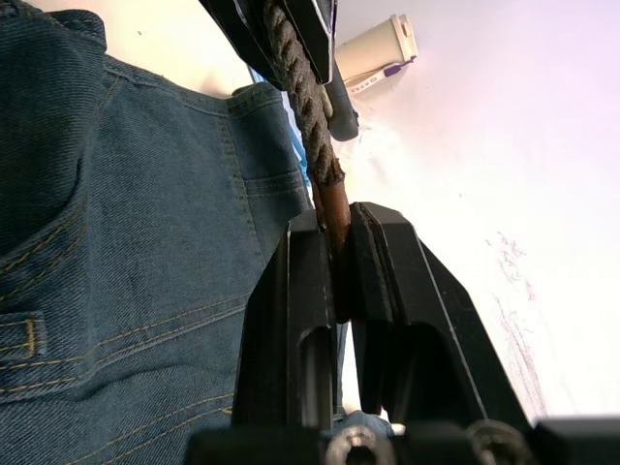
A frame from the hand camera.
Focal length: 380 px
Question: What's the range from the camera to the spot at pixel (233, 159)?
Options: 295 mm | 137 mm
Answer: 295 mm

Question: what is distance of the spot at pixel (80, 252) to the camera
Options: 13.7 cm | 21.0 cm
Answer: 13.7 cm

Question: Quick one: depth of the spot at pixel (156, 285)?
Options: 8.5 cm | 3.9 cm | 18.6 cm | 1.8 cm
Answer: 18.6 cm

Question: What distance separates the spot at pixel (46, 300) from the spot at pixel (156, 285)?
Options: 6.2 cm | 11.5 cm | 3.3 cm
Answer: 6.2 cm

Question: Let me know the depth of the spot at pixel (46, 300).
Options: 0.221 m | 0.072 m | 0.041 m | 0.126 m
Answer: 0.126 m

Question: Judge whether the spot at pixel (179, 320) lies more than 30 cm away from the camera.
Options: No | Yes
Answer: No

